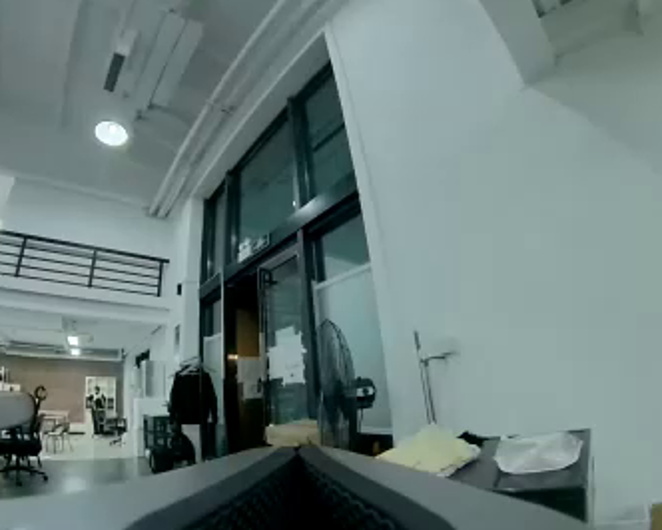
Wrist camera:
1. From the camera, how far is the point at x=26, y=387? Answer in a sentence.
The camera depth at the point at x=26, y=387 is 4.20 meters.
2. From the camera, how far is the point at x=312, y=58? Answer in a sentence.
The camera depth at the point at x=312, y=58 is 3.17 meters.
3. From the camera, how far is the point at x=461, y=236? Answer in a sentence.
The camera depth at the point at x=461, y=236 is 1.47 meters.
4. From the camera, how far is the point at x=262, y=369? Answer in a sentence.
The camera depth at the point at x=262, y=369 is 2.87 meters.
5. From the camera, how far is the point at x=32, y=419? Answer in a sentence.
The camera depth at the point at x=32, y=419 is 2.30 meters.
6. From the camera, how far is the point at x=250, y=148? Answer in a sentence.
The camera depth at the point at x=250, y=148 is 4.26 meters.
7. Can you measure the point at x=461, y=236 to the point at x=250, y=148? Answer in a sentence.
A straight line from the point at x=461, y=236 to the point at x=250, y=148 would be 3.69 meters long.
